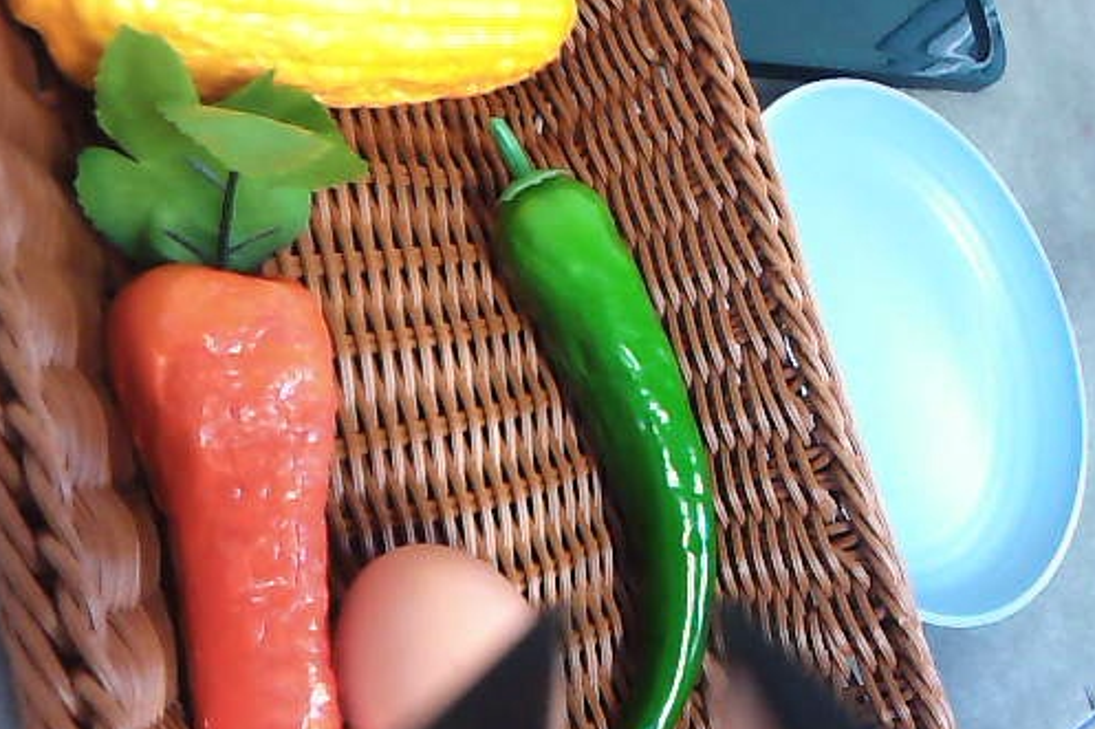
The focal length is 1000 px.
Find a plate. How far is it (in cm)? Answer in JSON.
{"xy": [946, 322], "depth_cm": 40.9}
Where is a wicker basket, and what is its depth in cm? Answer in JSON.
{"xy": [461, 450], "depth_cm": 25.9}
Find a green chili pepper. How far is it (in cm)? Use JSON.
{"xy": [578, 285], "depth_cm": 25.5}
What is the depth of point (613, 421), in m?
0.264
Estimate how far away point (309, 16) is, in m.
0.212
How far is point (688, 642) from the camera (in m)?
0.264
